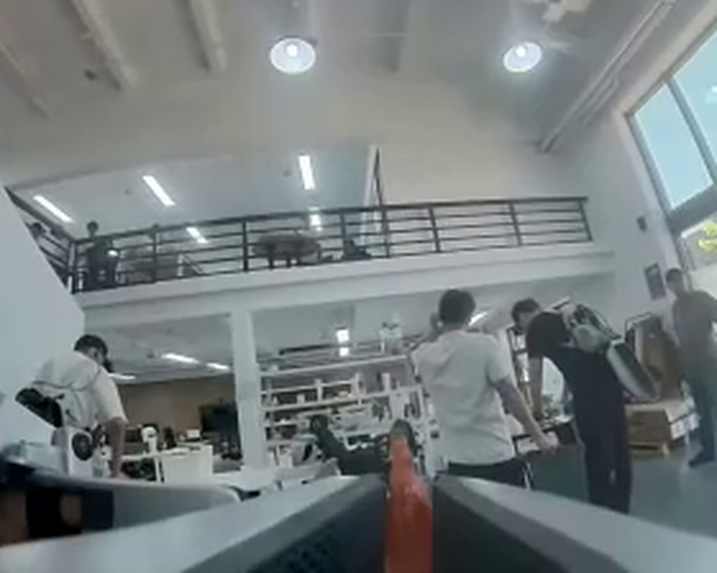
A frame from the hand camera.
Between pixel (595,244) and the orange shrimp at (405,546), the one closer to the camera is the orange shrimp at (405,546).
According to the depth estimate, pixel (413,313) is 5.5 metres from the camera.
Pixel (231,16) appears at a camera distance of 4.8 metres.
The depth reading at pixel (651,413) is 3.1 metres.
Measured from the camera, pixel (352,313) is 5.5 metres away.
